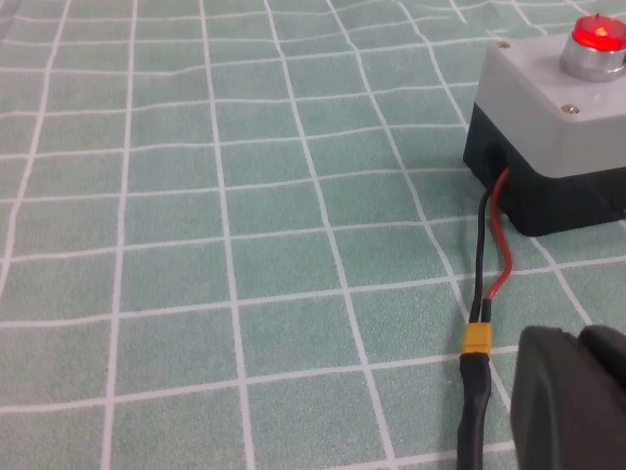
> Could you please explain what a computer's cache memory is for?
Cache memory keeps frequently used data close to the processor so it can be reached quickly.
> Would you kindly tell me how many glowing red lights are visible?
There is one glowing red light.
> Please report the distance between the lens and the yellow connector at [476, 341]. Round it. Tell me briefly.
Depth: 10 inches.
> Find the depth of the point at [606, 224]. Round it. Tell me briefly.
Roughly 13 inches from the viewpoint.
> What is the depth value of the point at [495, 65]? Round it. Tell me briefly.
It's 12 inches away.
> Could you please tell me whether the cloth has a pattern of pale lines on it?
Yes, the cloth has a grid of pale lines.
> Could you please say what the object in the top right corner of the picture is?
A grey and black push-button box
> What distance is the lit button at [598, 38] from the camera at? Round it. Tell me briefly.
Close to 11 inches.
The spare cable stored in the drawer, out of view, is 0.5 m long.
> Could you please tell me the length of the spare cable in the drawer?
The spare cable in the drawer is 0.5 m long.
